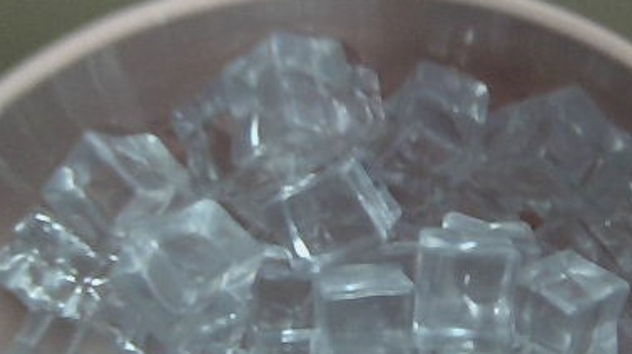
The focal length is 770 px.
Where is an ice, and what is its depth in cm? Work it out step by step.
Location: (363, 301)
Edge pixels: (316, 327), (412, 327)
Size in pixels = 412 - 316 = 96 px
Actual size ≈ 2.2 cm
Distance from the camera = focal length · actual size / size in pixels = 770 · 2.2 / 96 = 17.6 cm
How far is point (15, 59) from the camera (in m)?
0.22
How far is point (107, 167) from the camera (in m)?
0.17
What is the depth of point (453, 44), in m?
0.16
